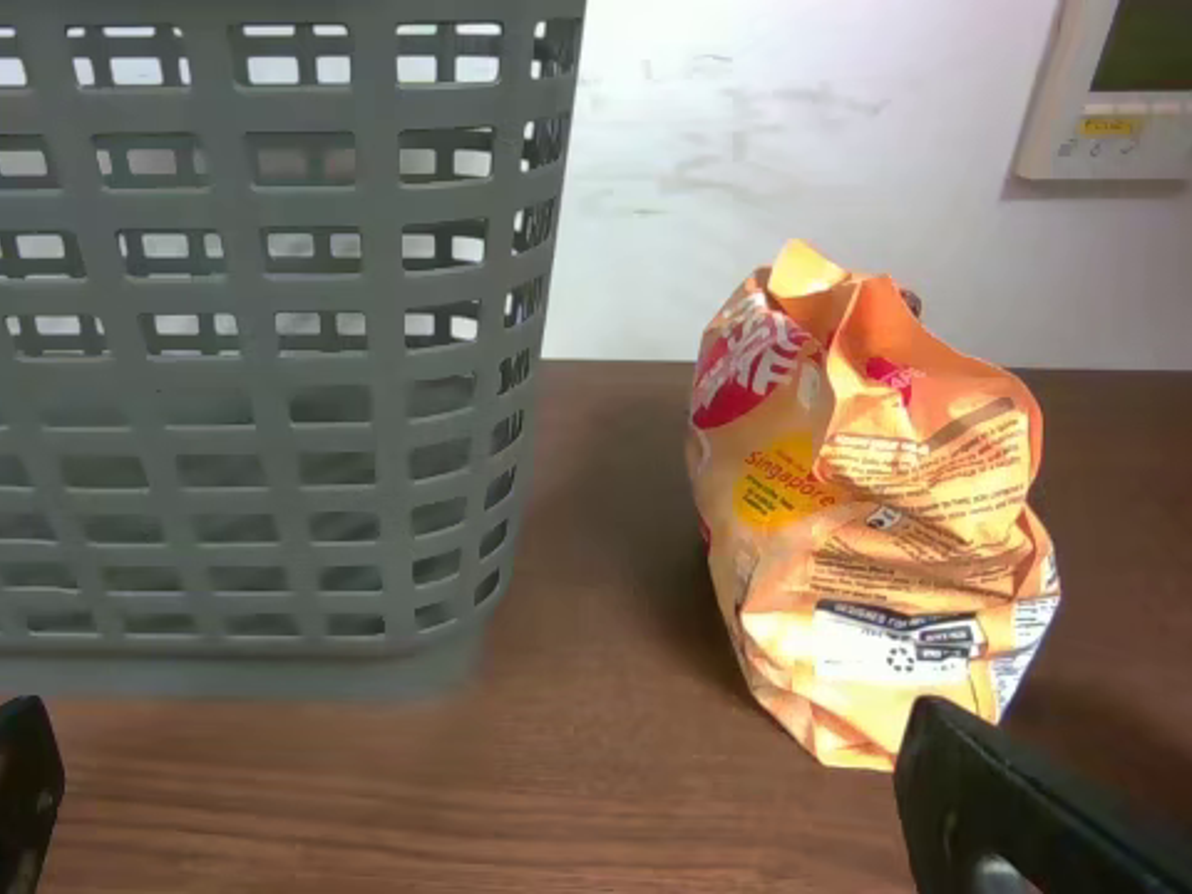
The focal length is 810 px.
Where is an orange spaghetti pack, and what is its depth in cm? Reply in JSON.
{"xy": [860, 433], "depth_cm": 24.8}
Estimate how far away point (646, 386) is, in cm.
58.2
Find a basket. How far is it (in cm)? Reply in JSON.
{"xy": [199, 473], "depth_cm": 25.3}
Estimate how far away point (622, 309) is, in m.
0.609
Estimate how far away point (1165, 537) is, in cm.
42.1
